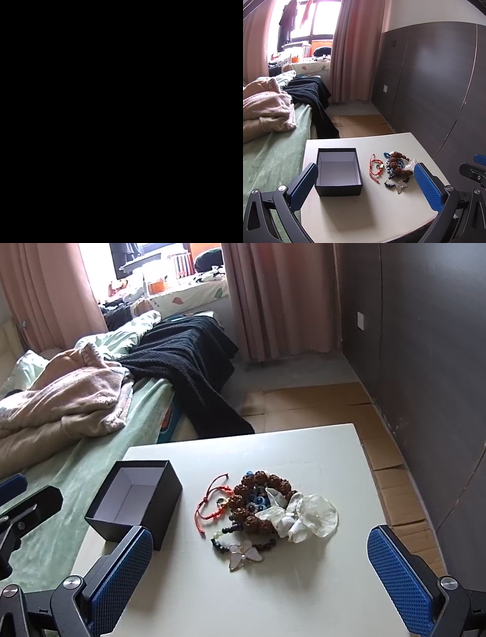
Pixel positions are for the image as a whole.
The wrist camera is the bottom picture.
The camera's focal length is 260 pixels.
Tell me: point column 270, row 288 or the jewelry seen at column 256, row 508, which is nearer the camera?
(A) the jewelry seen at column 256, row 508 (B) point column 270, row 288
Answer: (A) the jewelry seen at column 256, row 508
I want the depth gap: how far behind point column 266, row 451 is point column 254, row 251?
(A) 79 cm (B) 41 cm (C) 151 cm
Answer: (A) 79 cm
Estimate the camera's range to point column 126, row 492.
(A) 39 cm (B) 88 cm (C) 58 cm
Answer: (A) 39 cm
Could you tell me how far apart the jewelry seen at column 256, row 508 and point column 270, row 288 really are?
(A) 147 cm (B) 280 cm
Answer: (A) 147 cm
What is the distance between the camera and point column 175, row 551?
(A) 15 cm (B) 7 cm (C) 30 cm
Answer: (C) 30 cm
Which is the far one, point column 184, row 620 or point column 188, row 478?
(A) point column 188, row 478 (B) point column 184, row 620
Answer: (A) point column 188, row 478
